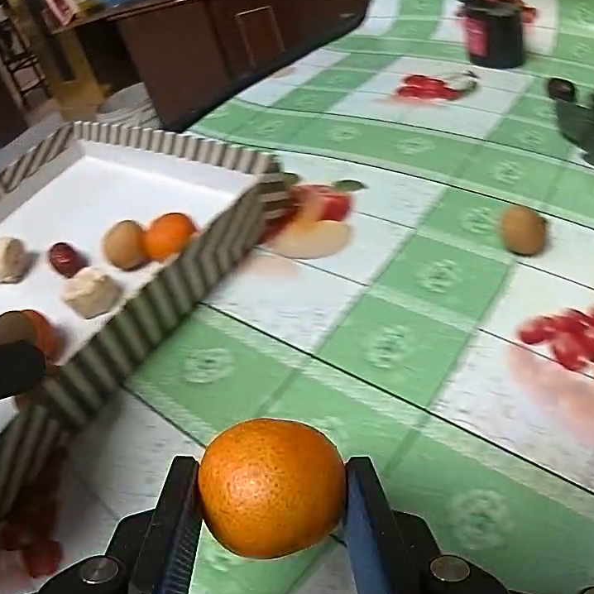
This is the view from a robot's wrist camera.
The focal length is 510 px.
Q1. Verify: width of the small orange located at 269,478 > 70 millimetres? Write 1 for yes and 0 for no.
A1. 0

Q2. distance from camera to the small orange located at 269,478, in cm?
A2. I'd say 10.3 centimetres.

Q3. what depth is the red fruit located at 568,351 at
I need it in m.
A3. Around 0.186 metres.

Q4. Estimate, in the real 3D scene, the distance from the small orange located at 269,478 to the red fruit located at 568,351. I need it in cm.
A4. Estimated: 15.3 centimetres.

